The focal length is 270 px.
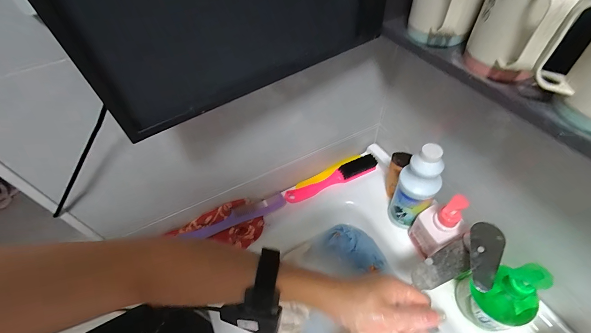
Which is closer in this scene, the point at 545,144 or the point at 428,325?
the point at 428,325

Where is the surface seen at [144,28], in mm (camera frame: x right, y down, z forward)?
(-121, -111, 221)

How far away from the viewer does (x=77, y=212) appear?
0.415 meters

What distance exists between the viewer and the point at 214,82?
33.2cm

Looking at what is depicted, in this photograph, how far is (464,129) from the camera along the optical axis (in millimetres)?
485

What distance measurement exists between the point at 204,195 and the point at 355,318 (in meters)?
0.347

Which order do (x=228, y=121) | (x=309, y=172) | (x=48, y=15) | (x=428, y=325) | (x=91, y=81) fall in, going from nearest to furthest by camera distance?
1. (x=48, y=15)
2. (x=91, y=81)
3. (x=428, y=325)
4. (x=228, y=121)
5. (x=309, y=172)

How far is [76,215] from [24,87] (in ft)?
0.698

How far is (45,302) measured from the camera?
201mm

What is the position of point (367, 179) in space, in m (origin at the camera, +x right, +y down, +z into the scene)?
(0.166, 0.031, 0.631)

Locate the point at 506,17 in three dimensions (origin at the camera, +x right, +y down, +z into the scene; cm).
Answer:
(19.2, -13.6, 25.1)

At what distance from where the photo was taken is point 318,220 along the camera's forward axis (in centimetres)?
59.2

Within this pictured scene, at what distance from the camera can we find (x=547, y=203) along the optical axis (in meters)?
0.460

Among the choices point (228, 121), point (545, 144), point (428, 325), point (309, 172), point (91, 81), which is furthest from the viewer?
point (309, 172)

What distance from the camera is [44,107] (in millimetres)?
301

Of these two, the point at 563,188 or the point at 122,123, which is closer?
the point at 122,123

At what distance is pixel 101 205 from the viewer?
430 mm

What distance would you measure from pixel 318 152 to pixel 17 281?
0.484 metres

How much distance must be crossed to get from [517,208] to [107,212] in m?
0.687

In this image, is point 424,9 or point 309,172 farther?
point 309,172

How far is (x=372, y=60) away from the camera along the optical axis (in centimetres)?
47.0

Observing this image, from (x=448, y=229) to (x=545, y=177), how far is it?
19.3 cm

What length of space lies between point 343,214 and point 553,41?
1.447ft
